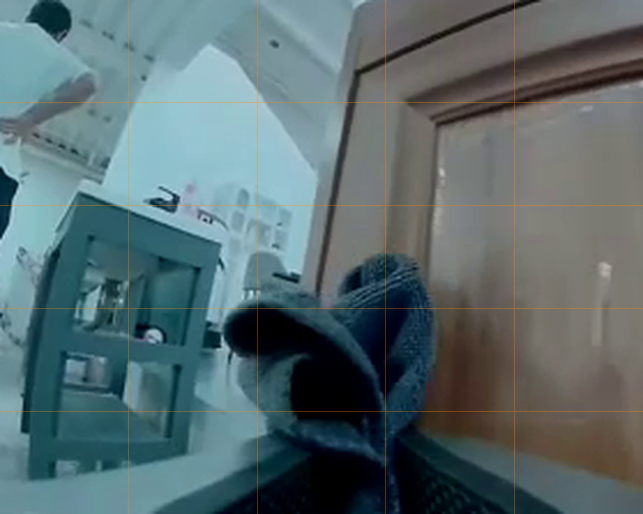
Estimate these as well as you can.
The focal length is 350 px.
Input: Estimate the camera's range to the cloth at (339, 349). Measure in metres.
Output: Approx. 0.08 metres.
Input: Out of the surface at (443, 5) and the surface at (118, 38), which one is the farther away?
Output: The surface at (118, 38).
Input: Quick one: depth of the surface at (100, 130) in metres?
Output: Approx. 4.34 metres.
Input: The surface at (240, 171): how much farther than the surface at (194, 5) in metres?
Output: Approx. 1.73 metres.
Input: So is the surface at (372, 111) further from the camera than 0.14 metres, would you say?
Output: Yes.
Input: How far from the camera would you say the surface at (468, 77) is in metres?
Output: Approx. 0.14 metres.
